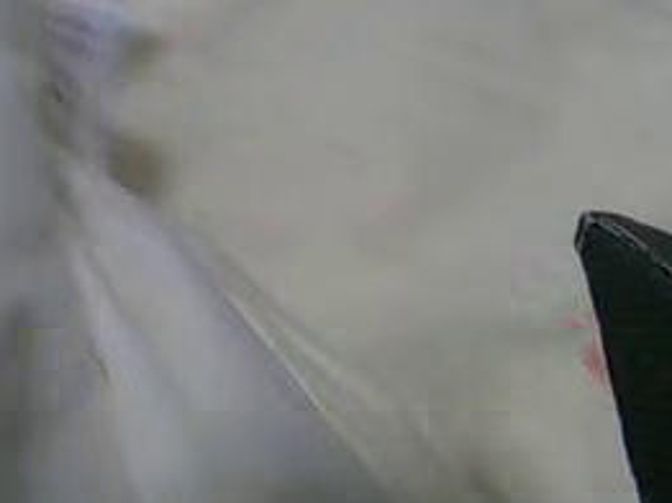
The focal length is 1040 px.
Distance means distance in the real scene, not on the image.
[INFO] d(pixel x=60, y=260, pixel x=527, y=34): 17.9 centimetres.
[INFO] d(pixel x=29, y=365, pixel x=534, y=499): 11.4 centimetres.
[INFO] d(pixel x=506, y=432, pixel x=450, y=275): 4.0 centimetres.
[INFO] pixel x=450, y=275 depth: 25.5 centimetres.
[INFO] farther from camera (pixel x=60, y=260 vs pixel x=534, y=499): Pixel x=534, y=499.
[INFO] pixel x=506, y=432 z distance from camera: 23.2 centimetres.
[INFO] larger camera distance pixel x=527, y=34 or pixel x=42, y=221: Pixel x=527, y=34.
